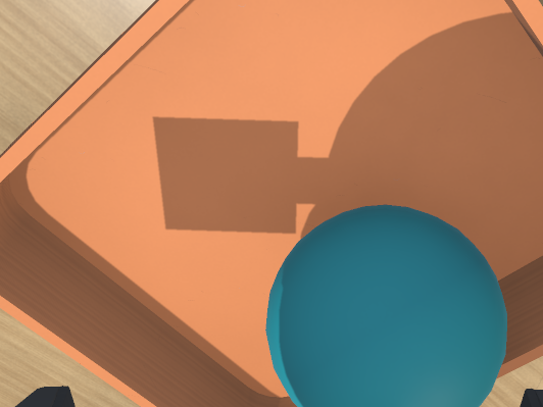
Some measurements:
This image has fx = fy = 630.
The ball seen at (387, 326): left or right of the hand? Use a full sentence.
Relative to the gripper, the ball seen at (387, 326) is on the right.
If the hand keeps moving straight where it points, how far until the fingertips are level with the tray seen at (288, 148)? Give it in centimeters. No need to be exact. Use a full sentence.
Along the tool axis, the tray seen at (288, 148) sits beyond the tool tip by 7 centimeters.
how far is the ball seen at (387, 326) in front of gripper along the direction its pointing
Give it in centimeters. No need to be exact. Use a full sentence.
Along the gripper's pointing direction, the ball seen at (387, 326) lies ahead of the fingertips by 2 centimeters.
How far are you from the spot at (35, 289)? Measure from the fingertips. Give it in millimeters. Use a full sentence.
The gap from the gripper tips to the spot at (35, 289) is around 86 millimeters.
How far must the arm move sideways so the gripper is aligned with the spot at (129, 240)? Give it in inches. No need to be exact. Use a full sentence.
The left-right offset of the spot at (129, 240) with respect to the end effector is 2 inches to the left.
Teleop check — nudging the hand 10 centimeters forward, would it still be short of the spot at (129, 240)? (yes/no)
no
